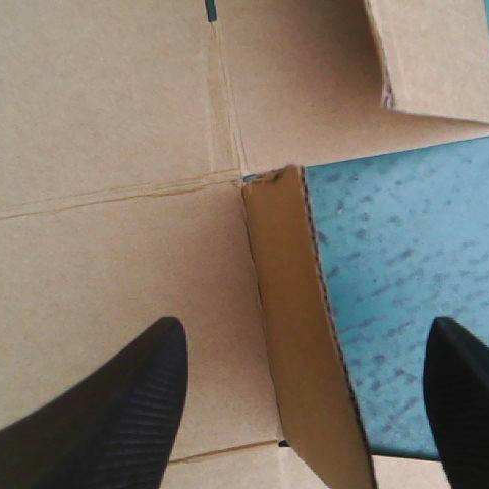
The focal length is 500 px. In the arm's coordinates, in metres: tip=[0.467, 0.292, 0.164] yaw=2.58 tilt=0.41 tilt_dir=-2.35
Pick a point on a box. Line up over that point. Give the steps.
Box: at (126, 114)
Spot straight below the gripper: (298, 341)
Error right in the picture ≈ -0.059 m
Error up in the picture ≈ 0.074 m
Picture right, in the arm's axes = (cos(yaw), sin(yaw)) = (cos(2.58), sin(2.58)) = (-0.846, 0.533)
Picture up, in the arm's axes = (-sin(yaw), cos(yaw)) = (-0.533, -0.846)
Move = error right × picture right + error up × picture up = -0.059 × (-0.846, 0.533) + 0.074 × (-0.533, -0.846) = (0.010, -0.094) m
New position = tip + move = (0.467, 0.292) + (0.010, -0.094) = (0.477, 0.198) m
Length of the move = √(0.010² + (-0.094)²) = 0.095 m
Lined up before the move (within 0.02 m)? 0.095 ≥ 0.02, so no
